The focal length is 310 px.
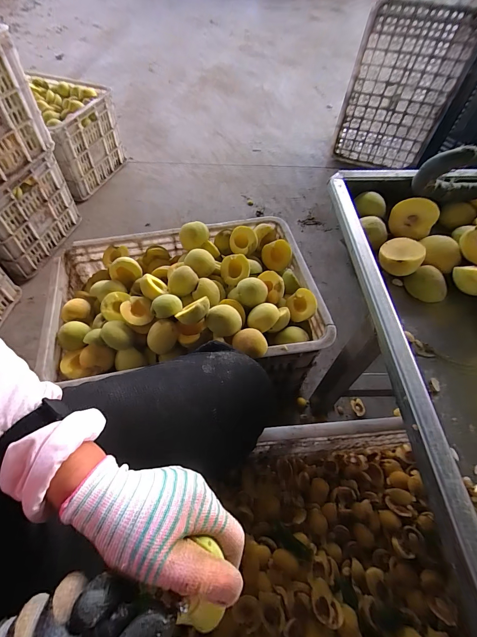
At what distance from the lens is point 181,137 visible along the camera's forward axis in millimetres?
1460

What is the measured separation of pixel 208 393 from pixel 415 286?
32.9cm

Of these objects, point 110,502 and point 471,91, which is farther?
point 471,91

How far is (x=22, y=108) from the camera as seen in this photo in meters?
0.769

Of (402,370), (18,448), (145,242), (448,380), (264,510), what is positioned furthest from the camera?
(145,242)

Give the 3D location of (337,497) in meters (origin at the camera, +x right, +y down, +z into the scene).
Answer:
(0.165, 0.304, 0.533)

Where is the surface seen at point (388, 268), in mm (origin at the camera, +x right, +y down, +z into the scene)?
(216, -72, 469)

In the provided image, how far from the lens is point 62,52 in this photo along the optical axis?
6.650ft

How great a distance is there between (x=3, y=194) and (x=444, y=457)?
41.68 inches

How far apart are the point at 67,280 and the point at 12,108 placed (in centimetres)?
49.1

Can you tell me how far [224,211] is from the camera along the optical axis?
120.4 cm

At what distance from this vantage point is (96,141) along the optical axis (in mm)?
1151

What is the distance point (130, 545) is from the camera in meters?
0.201

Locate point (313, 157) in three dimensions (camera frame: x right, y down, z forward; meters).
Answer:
(0.320, -0.705, 1.394)

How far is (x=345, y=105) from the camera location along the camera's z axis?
1.231 m

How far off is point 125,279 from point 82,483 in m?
0.487

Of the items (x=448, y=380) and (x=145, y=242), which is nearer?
(x=448, y=380)

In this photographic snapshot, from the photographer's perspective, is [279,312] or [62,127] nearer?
[279,312]

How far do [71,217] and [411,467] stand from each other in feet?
3.971

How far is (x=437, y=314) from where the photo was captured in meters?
0.457

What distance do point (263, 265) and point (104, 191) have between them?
872 millimetres

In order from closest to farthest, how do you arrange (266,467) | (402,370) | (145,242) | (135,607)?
(135,607)
(402,370)
(266,467)
(145,242)

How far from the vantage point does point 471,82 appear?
1002 millimetres
